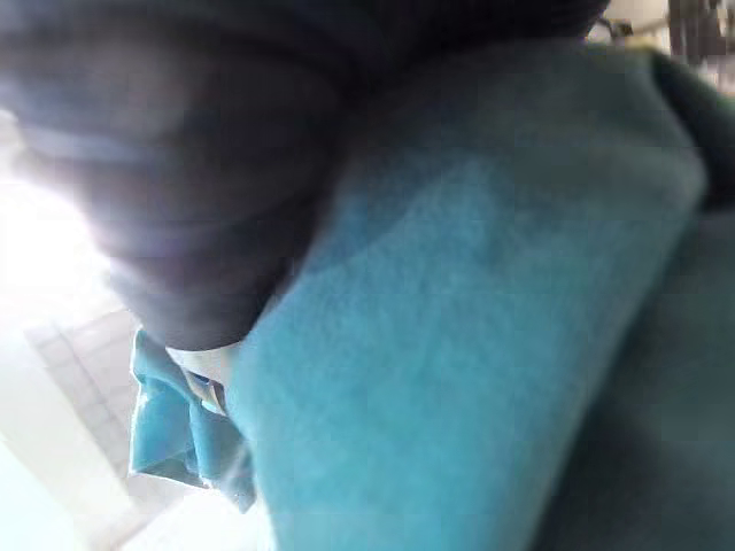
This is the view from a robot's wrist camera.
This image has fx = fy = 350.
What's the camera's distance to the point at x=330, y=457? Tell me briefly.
Depth: 6.9 cm.
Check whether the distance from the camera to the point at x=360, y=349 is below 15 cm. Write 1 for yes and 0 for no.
1
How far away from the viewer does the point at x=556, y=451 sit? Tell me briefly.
About 6.5 cm from the camera.
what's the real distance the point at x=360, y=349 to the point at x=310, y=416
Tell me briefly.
Around 1.8 cm.
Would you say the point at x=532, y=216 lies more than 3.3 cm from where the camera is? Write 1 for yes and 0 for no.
1
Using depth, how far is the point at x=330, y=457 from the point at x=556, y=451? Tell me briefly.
Roughly 4.3 cm.
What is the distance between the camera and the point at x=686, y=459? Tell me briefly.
Around 5.9 cm.
